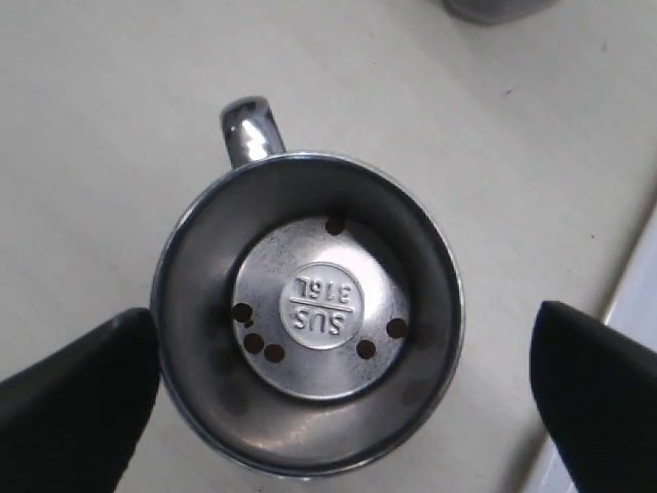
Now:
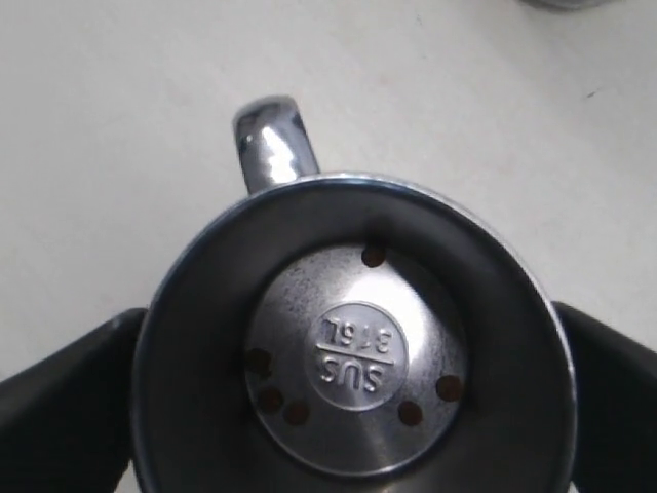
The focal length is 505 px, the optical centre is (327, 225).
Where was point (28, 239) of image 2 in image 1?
[46, 218]
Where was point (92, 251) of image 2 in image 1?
[102, 226]
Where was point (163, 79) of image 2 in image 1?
[158, 83]
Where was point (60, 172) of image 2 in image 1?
[71, 161]
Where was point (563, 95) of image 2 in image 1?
[486, 93]
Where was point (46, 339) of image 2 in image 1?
[65, 300]
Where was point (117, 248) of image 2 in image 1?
[122, 223]
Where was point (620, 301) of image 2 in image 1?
[531, 257]
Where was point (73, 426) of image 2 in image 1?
on the gripper
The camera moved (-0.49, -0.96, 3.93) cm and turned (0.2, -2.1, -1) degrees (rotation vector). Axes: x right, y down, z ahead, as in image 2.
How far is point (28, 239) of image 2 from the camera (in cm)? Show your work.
Match in image 1: (46, 218)
Lens distortion: small
Corrected for the turn = (46, 218) rotated by (-0.2, 2.1, 1) degrees = (70, 215)
Parallax in x = 70 − 28 = 42 px
Pixels from centre = 70 − 327 = -257 px
Depth = (focal length × move right − pixels from centre × move ahead) ÷ parallax = (505 × (-0.49) − (-257) × 3.93) ÷ 42 = (-247.45 − (-1010.01)) ÷ 42 = 762.56 ÷ 42 = 18.2 cm
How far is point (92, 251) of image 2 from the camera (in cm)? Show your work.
Match in image 1: (102, 226)
Lens distortion: small
Corrected for the turn = (102, 226) rotated by (-0.2, 2.1, 1) degrees = (124, 224)
Parallax in x = 124 − 92 = 32 px
Pixels from centre = 124 − 327 = -203 px
Depth = (focal length × move right − pixels from centre × move ahead) ÷ parallax = (505 × (-0.49) − (-203) × 3.93) ÷ 32 = (-247.45 − (-797.79)) ÷ 32 = 550.34 ÷ 32 = 17.2 cm
